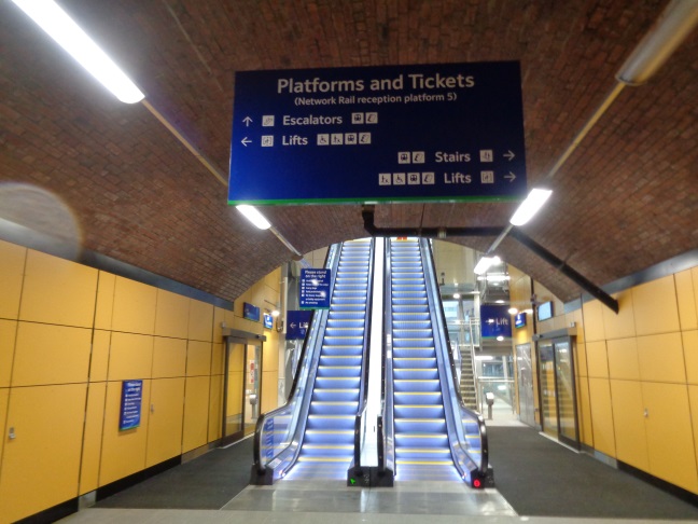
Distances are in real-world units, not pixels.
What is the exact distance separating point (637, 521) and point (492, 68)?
195 inches

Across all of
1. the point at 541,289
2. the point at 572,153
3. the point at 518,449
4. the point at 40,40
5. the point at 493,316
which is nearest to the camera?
the point at 40,40

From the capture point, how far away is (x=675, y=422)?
6.41 metres

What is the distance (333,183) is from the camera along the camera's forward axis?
375cm

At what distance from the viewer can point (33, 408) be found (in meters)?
5.27

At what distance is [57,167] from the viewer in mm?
4867

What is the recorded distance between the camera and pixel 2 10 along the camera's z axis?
3.27m

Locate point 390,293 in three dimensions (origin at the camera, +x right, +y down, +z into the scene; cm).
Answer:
(106, 81, 1299)

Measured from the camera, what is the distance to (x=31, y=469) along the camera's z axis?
5.18m

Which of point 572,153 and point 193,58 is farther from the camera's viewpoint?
point 572,153

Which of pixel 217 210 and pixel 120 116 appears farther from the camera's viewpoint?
pixel 217 210

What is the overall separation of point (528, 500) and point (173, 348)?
572 cm

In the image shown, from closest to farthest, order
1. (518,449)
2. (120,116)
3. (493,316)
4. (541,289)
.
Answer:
(120,116) < (518,449) < (541,289) < (493,316)

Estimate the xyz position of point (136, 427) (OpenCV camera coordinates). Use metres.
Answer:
(-3.00, 2.33, 7.18)

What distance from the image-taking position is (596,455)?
9.02 metres

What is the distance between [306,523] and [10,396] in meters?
3.23

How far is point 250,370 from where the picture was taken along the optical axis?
1223cm

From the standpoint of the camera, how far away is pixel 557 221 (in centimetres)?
728

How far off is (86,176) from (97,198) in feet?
1.45

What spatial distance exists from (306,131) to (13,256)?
11.1 ft

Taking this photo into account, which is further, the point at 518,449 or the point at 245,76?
the point at 518,449

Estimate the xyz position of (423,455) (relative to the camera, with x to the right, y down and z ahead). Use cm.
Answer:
(118, 305, 803)

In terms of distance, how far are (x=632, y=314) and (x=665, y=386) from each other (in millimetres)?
1242
